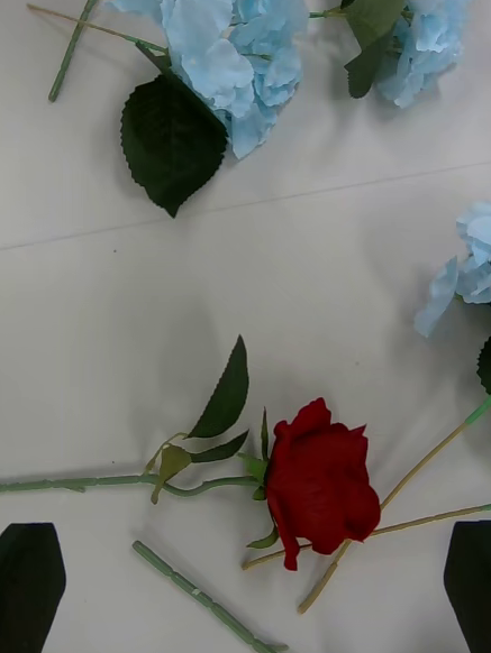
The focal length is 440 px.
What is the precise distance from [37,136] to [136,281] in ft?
0.564

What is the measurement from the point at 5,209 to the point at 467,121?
0.392m

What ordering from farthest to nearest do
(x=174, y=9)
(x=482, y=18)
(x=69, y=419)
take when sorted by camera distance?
(x=482, y=18) → (x=69, y=419) → (x=174, y=9)

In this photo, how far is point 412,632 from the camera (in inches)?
10.64

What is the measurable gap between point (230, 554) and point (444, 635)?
137 millimetres

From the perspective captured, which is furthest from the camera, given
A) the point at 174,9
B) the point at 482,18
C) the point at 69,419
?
the point at 482,18

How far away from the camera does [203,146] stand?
34.6 centimetres

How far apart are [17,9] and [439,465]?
1.822 ft

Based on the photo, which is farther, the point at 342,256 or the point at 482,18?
the point at 482,18

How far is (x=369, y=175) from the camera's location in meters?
0.350

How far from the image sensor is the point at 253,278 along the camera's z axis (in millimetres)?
335

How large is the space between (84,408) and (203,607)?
0.154 metres

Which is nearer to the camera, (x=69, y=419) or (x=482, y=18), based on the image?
(x=69, y=419)

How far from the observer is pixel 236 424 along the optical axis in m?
0.309

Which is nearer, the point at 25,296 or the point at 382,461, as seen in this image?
the point at 382,461

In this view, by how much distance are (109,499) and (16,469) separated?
0.072 m

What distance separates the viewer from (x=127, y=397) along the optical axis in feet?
1.047

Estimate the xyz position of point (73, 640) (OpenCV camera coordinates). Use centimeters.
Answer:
(-11.0, 20.1, 28.3)

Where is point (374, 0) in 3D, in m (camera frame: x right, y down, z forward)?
(0.096, -0.243, 0.320)

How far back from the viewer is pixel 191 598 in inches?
11.18

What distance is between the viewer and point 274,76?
1.099ft

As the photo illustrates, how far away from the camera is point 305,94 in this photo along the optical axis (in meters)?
0.374

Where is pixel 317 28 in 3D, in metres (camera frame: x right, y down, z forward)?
(0.065, -0.271, 0.391)
